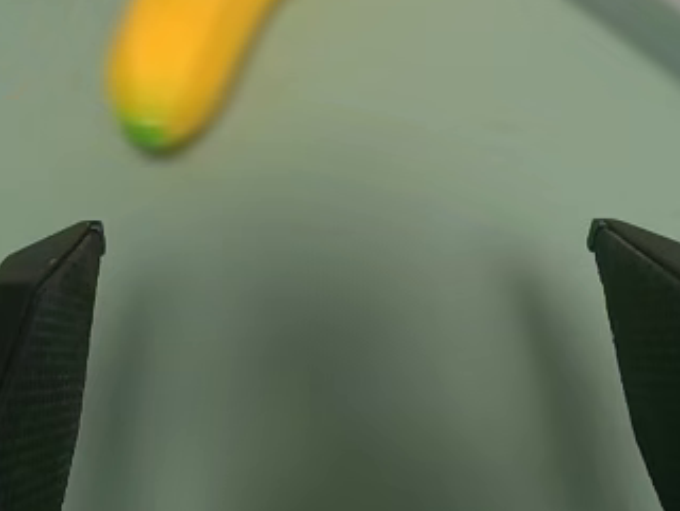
Estimate the distance between the camera and point x=121, y=325.
[A] 431 mm
[B] 278 mm
[C] 180 mm
Answer: [C] 180 mm
point x=280, y=425 further than 100 mm from cam
[A] Yes
[B] No
Answer: [A] Yes
Of point x=424, y=471 and point x=583, y=198, which lies nearer to the camera?
[A] point x=424, y=471
[B] point x=583, y=198
Answer: [A] point x=424, y=471
Determine whether point x=352, y=389 is positioned farther from the camera than point x=280, y=81.
[A] Yes
[B] No
Answer: [B] No
What's the camera depth reading for point x=335, y=410?
[A] 105 mm
[B] 261 mm
[C] 67 mm
[D] 166 mm
Answer: [D] 166 mm
I need the actual distance from point x=424, y=471 to point x=121, y=325, not the on-screen one.
[A] 71 mm
[B] 50 mm
Answer: [A] 71 mm
Determine the distance from point x=280, y=425 to point x=335, y=410. Give it in millimetres.
Answer: 11 mm
